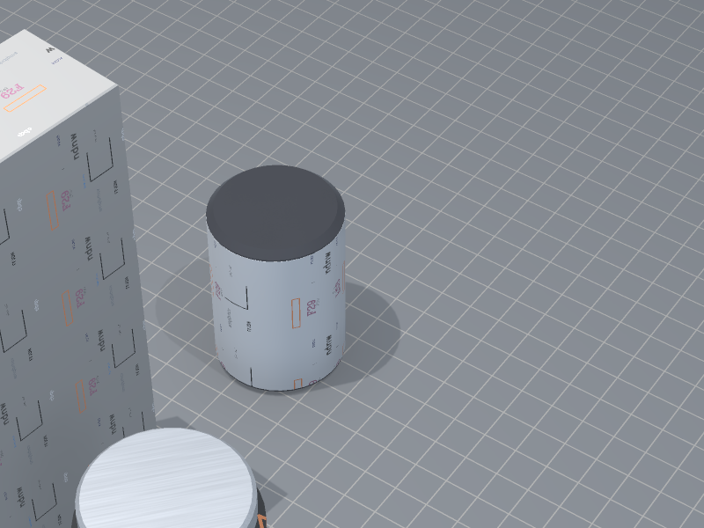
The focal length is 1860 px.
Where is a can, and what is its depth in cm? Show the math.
Location: (277, 276)
Opposite edges: (275, 165), (275, 391)
Size in pixels = 391 - 165 = 226 px
True size: about 12.6 cm
Distance = focal length * true size / size in pixels = 1860 * 12.6 / 226 = 103.7 cm
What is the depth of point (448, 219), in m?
1.137
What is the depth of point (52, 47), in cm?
80.7
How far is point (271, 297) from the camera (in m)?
0.979
